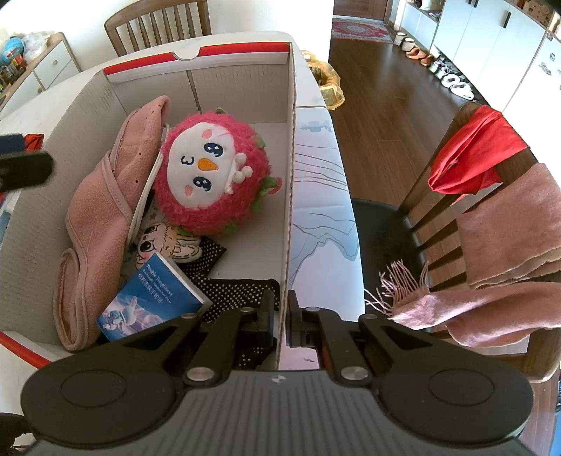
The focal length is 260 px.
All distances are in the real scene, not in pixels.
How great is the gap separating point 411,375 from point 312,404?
2.4 cm

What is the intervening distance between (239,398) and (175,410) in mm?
13

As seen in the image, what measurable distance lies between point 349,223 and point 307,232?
0.038 meters

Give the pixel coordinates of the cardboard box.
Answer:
(289, 175)

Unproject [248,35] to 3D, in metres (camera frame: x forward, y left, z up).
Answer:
(0.362, 0.046, 0.352)

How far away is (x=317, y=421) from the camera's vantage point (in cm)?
3.8

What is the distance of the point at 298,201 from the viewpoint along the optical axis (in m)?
0.225

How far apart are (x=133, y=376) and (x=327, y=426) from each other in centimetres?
4.3

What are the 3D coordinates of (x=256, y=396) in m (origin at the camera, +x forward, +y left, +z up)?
(0.045, 0.004, -0.033)

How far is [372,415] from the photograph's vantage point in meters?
0.037

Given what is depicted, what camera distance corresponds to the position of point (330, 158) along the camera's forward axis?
0.246 metres

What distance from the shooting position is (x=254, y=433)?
0.035 metres

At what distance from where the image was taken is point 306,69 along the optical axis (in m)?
0.315

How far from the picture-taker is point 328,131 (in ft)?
0.859

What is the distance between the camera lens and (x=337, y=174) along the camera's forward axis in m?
0.239
